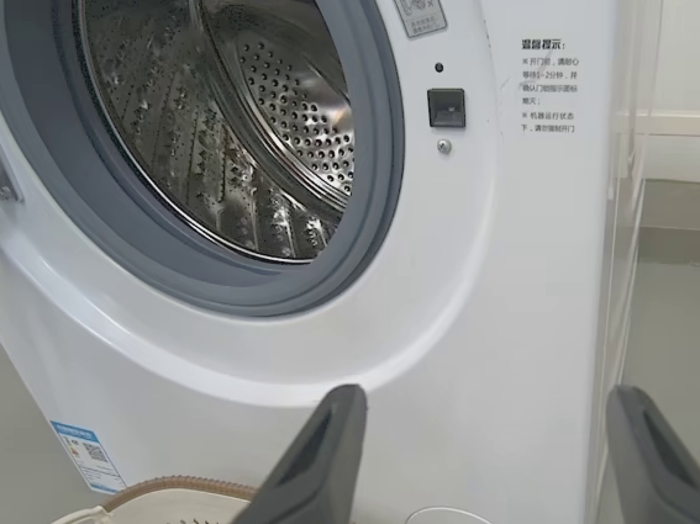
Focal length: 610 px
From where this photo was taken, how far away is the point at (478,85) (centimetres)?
32.4 centimetres.
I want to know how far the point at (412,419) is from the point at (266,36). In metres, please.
0.481 metres.
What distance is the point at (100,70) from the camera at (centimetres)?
55.4 centimetres.
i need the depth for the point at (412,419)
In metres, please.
0.451 metres.
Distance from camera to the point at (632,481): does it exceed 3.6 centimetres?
Yes.
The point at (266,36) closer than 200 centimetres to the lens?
Yes.
